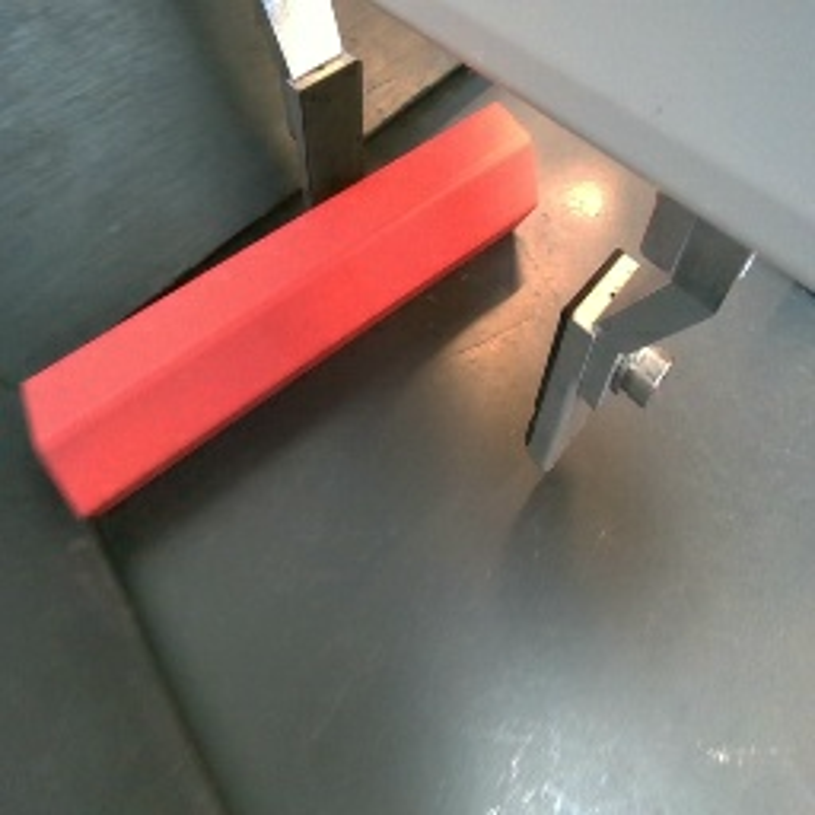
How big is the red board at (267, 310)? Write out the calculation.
Actual span ≈ 14.7 cm
Edge pixels: (44, 459), (526, 138)
Apparent span = √((526 - 44)² + (459 - 138)²) = 579 px
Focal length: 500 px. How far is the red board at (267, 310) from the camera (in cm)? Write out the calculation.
Distance = focal length × actual span / apparent span = 500 × 14.7 / 579 = 12.7 cm
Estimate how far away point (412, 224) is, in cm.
14.4
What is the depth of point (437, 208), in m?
0.15
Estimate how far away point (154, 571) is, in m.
0.13
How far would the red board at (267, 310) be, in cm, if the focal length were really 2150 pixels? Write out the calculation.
Distance = focal length × actual span / apparent span = 2150 × 14.7 / 579 = 54.6 cm
